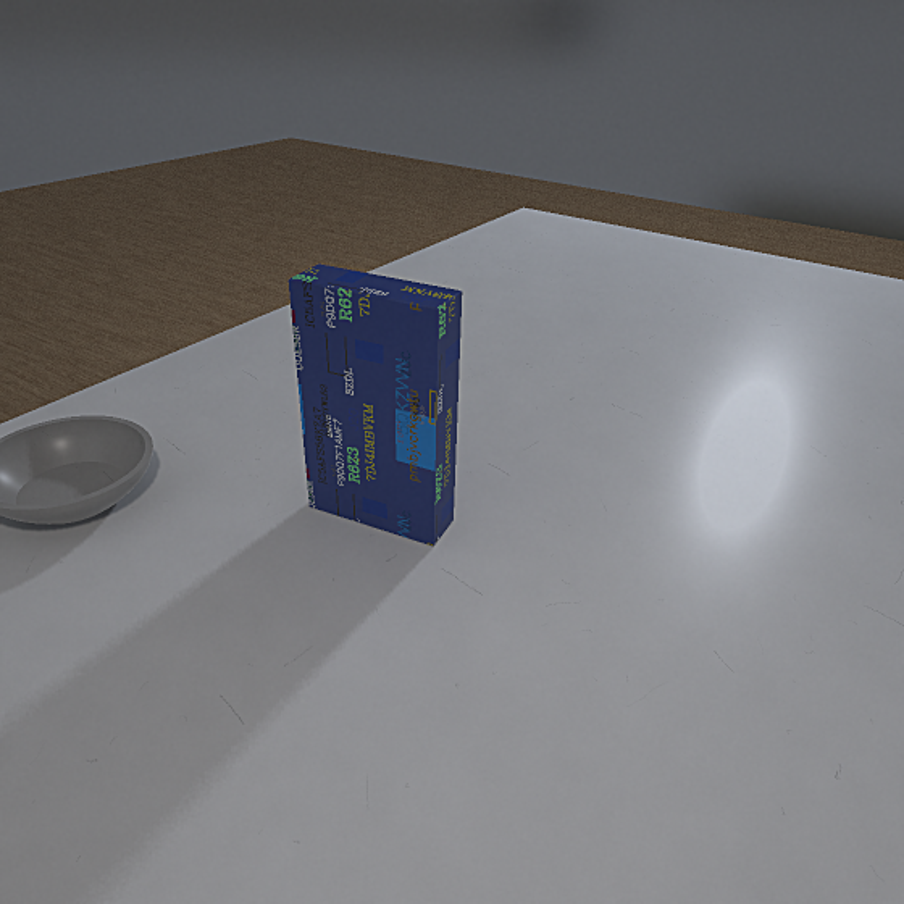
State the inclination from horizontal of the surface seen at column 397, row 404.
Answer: Roughly 90°.
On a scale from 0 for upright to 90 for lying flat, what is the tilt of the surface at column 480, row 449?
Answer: Roughly 90°.
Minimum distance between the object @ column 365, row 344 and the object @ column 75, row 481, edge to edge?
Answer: Roughly 9.6 centimetres.
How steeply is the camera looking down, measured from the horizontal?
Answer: Roughly 33°.
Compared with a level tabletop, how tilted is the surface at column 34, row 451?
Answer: Roughly 52°.
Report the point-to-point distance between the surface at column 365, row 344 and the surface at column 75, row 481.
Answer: Roughly 22.3 centimetres.
